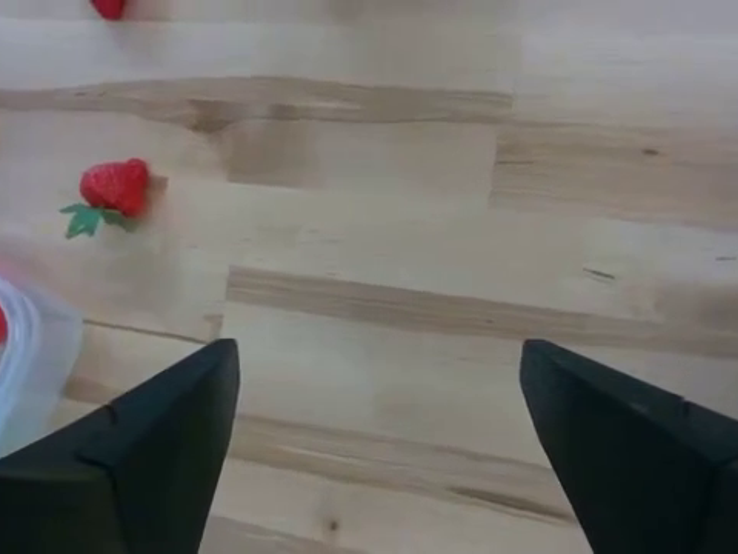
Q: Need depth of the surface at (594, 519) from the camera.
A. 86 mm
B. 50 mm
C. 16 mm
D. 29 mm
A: A
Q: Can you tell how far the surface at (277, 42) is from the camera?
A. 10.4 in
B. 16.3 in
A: A
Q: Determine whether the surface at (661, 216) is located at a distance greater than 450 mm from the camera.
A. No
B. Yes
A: A
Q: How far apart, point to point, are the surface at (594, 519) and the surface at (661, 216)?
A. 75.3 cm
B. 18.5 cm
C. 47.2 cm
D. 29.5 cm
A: B
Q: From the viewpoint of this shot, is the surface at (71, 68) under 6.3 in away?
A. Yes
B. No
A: B
